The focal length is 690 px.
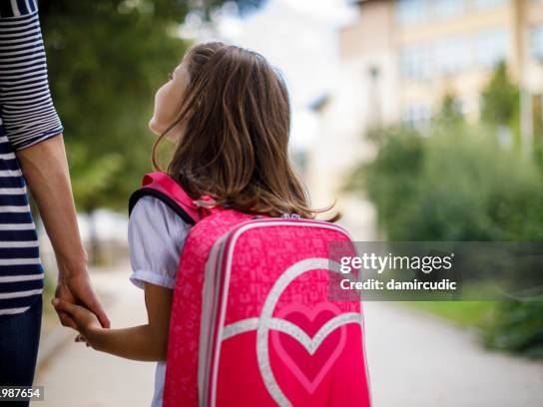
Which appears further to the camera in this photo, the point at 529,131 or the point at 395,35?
the point at 395,35

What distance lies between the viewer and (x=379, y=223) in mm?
19288

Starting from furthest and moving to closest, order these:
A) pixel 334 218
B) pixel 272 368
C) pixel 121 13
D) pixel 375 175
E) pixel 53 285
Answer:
1. pixel 375 175
2. pixel 53 285
3. pixel 121 13
4. pixel 334 218
5. pixel 272 368

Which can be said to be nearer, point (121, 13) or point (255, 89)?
point (255, 89)

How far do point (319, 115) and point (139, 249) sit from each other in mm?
52730

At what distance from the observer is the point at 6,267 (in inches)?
60.3

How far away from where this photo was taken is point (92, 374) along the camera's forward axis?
793 centimetres

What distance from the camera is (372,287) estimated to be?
101 inches

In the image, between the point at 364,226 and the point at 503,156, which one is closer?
the point at 503,156

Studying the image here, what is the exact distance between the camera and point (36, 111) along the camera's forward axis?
1.67 metres

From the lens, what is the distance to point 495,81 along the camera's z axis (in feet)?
103

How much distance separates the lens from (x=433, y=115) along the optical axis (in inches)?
791

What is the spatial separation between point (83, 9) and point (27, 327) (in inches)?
318

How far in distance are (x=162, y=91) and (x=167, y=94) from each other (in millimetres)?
22

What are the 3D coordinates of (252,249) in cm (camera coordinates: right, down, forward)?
(-4, 11, 159)

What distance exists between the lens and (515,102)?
29.9 m

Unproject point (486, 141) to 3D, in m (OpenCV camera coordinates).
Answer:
(5.29, -1.53, 17.02)

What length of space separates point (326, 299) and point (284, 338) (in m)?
0.15

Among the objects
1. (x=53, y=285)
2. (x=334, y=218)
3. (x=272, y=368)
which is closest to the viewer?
(x=272, y=368)

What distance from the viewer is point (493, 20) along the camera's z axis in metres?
41.6

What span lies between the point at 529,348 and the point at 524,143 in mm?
11205

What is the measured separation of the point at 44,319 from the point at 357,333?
11524mm

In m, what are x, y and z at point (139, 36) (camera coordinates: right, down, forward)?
(-2.04, -2.58, 10.69)
